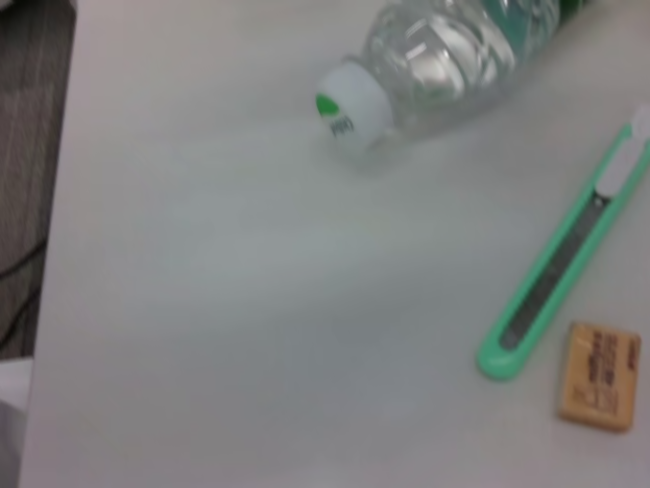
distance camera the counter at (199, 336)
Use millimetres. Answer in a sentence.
The distance between the lens and the counter at (199, 336) is 246 mm.

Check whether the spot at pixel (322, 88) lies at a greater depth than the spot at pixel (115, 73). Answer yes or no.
No

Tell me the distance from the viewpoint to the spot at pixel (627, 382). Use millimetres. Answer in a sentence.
The range from the camera to the spot at pixel (627, 382) is 208 mm.

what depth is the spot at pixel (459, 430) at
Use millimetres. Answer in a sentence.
Seen from the camera, the spot at pixel (459, 430) lies at a depth of 217 mm.

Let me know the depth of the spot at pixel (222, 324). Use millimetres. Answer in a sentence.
The distance from the camera to the spot at pixel (222, 324) comes out to 247 mm.

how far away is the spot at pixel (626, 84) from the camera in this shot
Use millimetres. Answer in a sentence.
The range from the camera to the spot at pixel (626, 84) is 277 mm.

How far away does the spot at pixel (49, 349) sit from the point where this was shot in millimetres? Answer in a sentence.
Seen from the camera, the spot at pixel (49, 349) lies at a depth of 252 mm.

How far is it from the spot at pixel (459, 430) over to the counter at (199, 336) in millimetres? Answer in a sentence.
The Euclidean distance from the spot at pixel (459, 430) to the counter at (199, 336) measures 103 mm.

